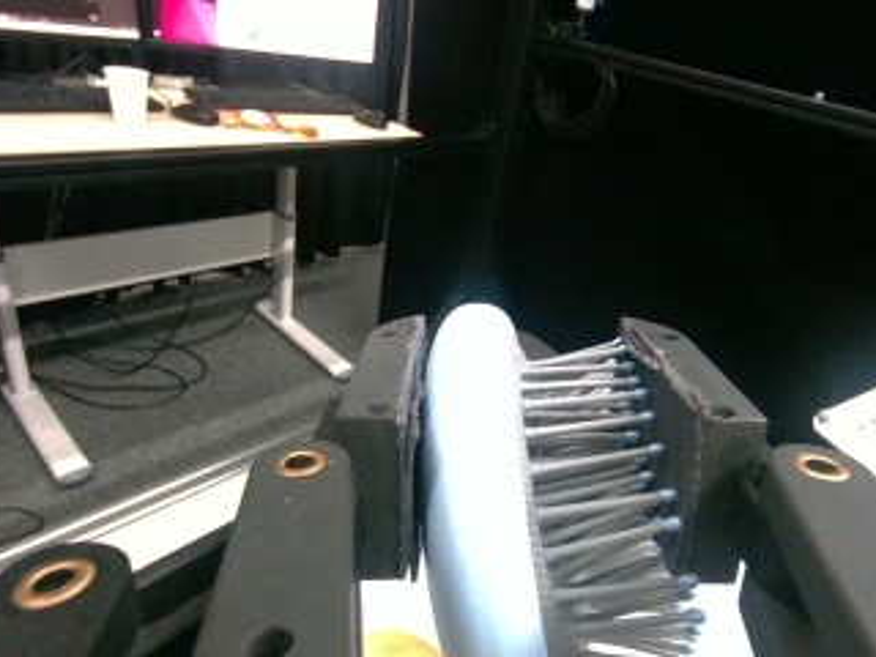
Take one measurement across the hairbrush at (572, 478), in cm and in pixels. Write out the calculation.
Actual span ≈ 3.5 cm
Endpoints: (422, 482), (655, 477)
Span in the image = √((655 - 422)² + (482 - 477)²) = 233 px
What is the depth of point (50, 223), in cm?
149.7
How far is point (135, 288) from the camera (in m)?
1.979
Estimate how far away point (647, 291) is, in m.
1.399
